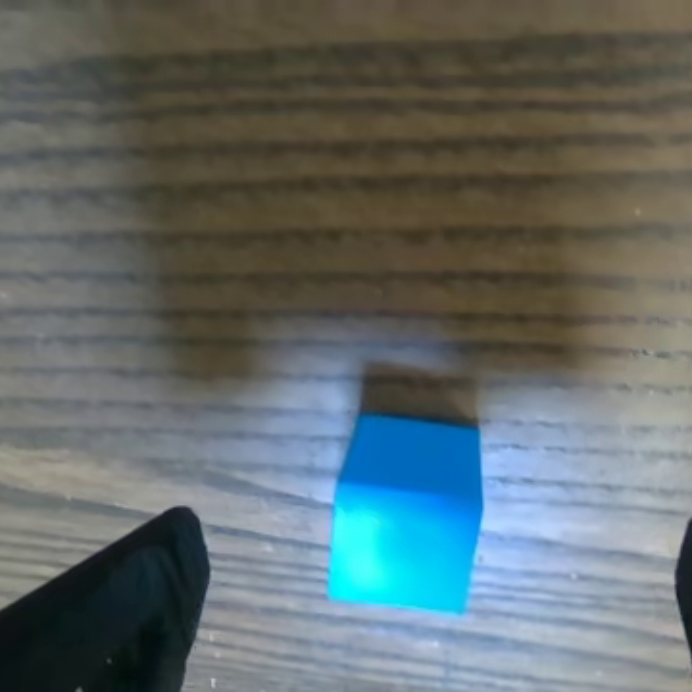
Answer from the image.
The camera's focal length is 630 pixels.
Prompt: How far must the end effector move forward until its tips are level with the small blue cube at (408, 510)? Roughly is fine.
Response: ~1 cm.

